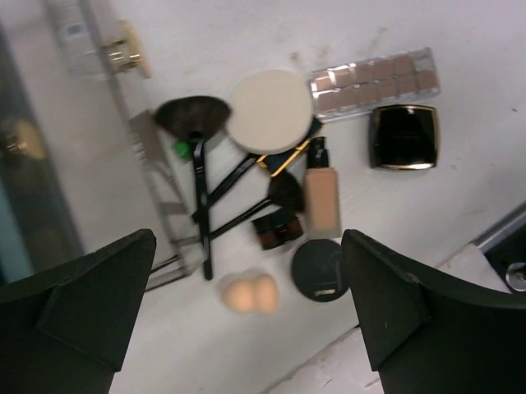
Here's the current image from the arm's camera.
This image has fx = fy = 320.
### Moving your eyes downward from the top of the picture, which do you hit first: the round white puff @ column 269, row 111 or the beige bottle @ column 322, row 199?
The round white puff

### If the next step is backing off from the beige bottle @ column 322, row 199, which way, right or left in the camera image, should the gripper head?
Left

### To place a cup beside the beige bottle @ column 322, row 199 on the side away from the black brushes @ column 200, row 205, should it go left or right of the beige bottle @ column 322, row 199 in the image?
Right

